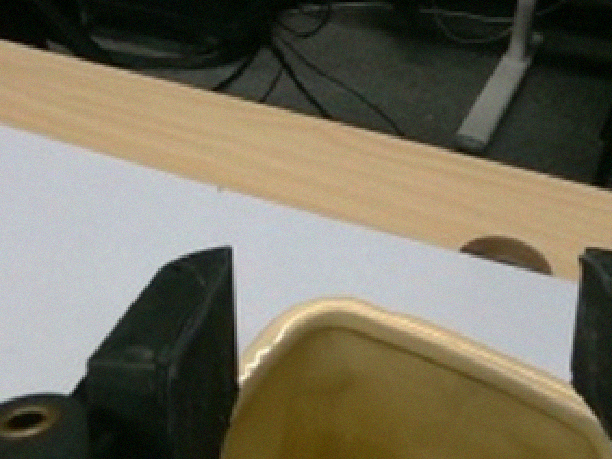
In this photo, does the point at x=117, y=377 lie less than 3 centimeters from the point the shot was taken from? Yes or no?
No.
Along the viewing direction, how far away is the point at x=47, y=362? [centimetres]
27.7 centimeters.
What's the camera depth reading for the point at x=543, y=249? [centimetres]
33.4 centimeters.
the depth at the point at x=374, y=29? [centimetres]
181.0 centimeters.
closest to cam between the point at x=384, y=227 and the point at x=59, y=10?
The point at x=384, y=227.
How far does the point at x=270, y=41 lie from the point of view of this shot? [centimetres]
174.9 centimeters.
